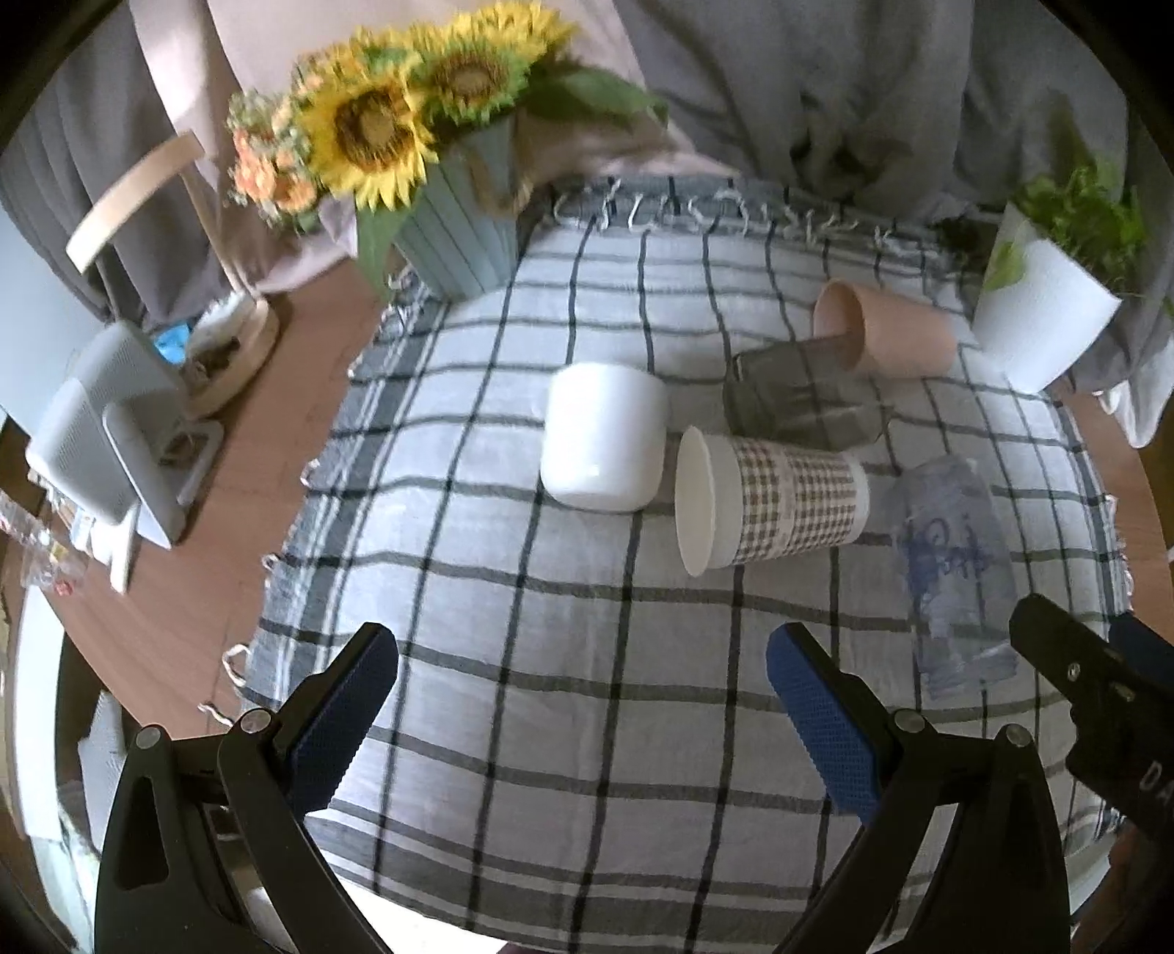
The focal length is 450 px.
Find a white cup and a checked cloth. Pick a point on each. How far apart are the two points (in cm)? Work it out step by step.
White cup: pixel (605, 412), depth ≈ 21.6 cm
Checked cloth: pixel (580, 766), depth ≈ 19.6 cm
Difference across the image ≈ 17.6 cm
Depth difference = 21.6 − 19.6 = 2.0 cm
Straight-line distance = √(difference across the image² + depth difference²) = √(17.6² + 2.0²) = 17.7 cm
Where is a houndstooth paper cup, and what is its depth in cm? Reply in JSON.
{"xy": [752, 501], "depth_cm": 18.7}
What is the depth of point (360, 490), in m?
0.288
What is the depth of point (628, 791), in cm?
18.8
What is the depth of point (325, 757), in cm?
6.5
